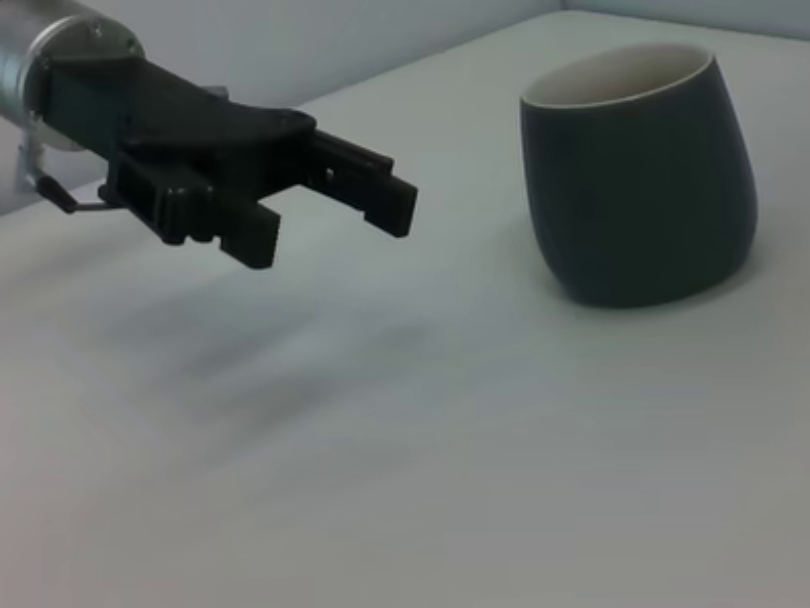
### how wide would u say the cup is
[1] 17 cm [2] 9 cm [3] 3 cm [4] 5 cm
[2] 9 cm

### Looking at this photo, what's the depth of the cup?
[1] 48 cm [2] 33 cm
[1] 48 cm

